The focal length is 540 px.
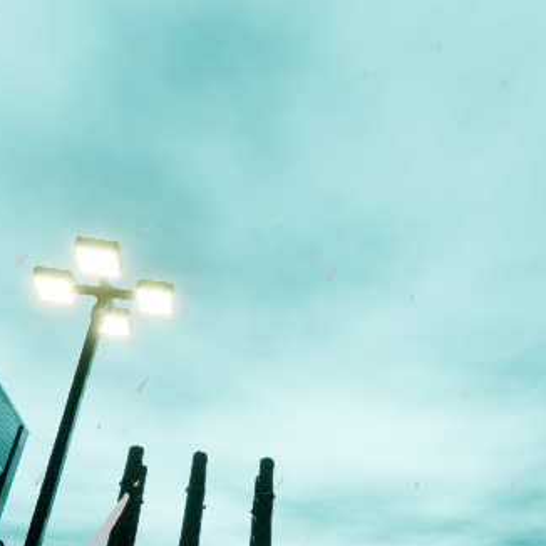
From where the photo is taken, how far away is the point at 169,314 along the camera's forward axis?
1015 cm

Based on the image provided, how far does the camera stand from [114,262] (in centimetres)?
919

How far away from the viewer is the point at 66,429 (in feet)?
26.1

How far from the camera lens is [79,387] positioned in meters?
8.46

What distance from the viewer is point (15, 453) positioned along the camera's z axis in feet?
82.4

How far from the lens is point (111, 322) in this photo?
411 inches

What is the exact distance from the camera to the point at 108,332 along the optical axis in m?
10.7

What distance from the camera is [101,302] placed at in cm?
966
